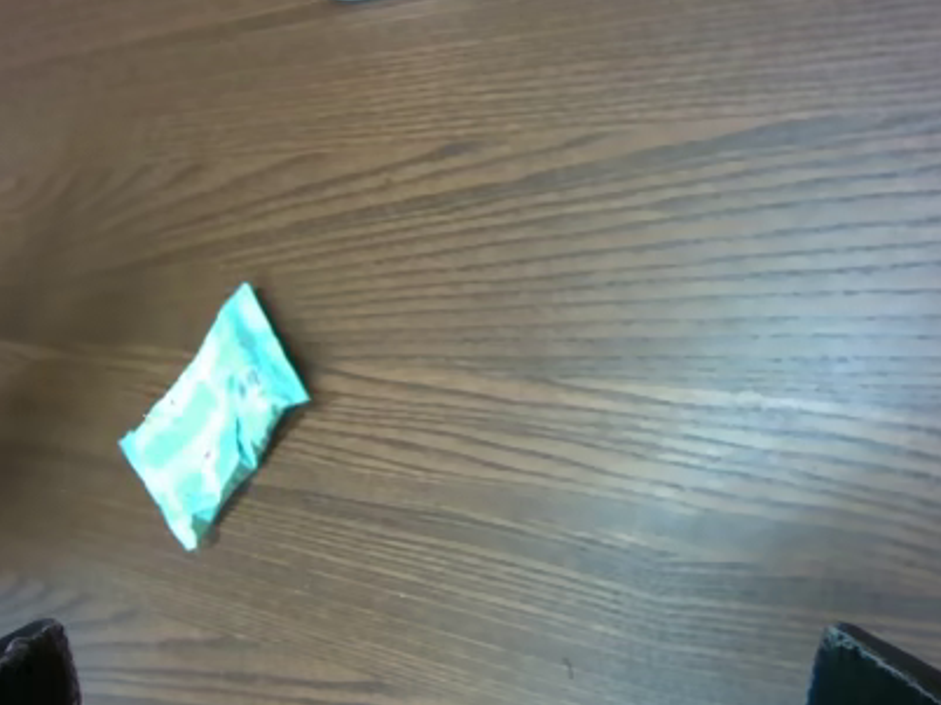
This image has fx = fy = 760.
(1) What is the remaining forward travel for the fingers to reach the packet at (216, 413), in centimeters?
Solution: about 30.5 centimeters
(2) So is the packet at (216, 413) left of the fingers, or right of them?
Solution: left
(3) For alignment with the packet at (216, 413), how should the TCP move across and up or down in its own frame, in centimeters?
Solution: left 12.5 centimeters, down 11.8 centimeters
